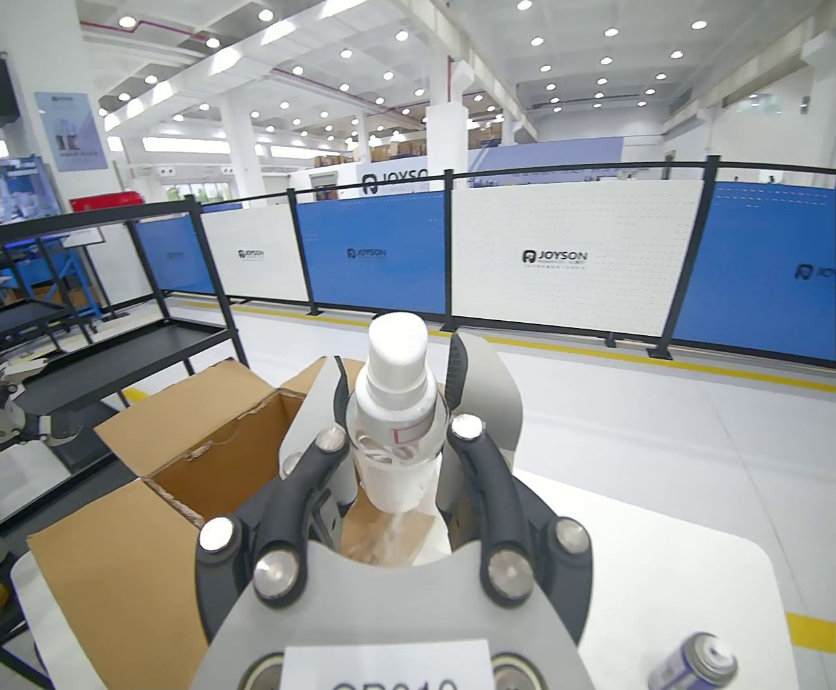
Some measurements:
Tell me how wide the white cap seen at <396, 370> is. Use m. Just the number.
0.016
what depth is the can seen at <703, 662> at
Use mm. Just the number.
242
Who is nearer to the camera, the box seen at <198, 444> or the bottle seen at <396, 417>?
bottle
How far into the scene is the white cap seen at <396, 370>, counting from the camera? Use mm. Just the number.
85
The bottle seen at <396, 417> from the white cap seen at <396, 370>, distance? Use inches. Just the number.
0.7
